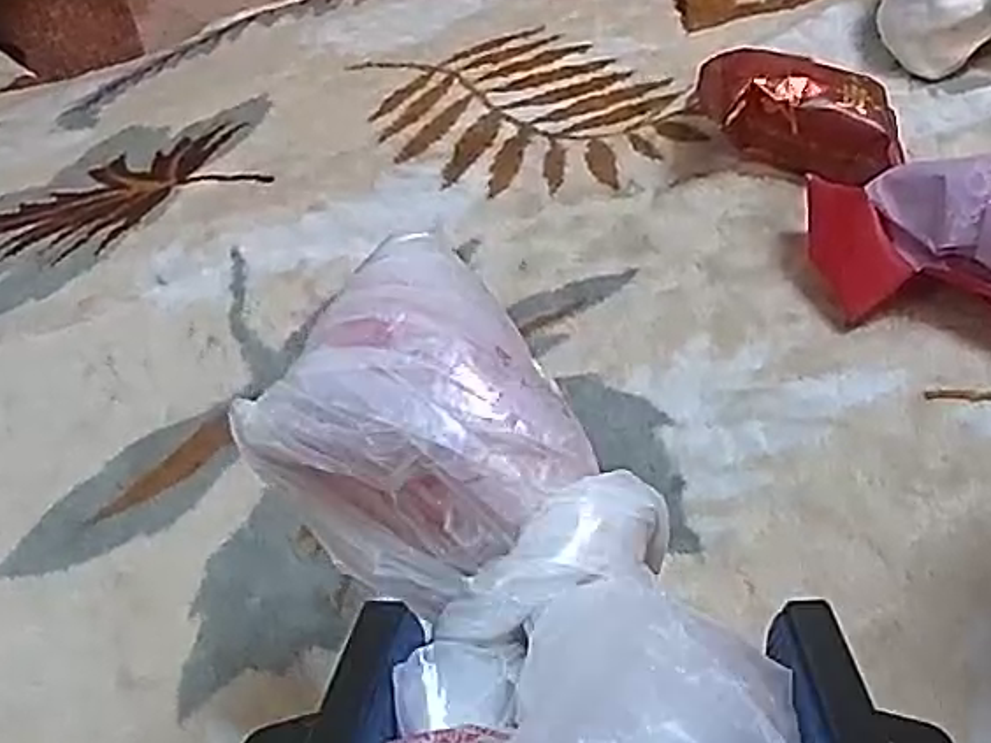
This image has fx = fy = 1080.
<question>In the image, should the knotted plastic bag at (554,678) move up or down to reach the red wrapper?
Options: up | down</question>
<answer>up</answer>
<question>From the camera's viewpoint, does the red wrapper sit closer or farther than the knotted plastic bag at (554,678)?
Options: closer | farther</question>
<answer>farther</answer>
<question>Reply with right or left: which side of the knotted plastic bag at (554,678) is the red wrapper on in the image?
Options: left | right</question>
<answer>right</answer>
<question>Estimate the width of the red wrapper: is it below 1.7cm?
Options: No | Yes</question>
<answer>No</answer>
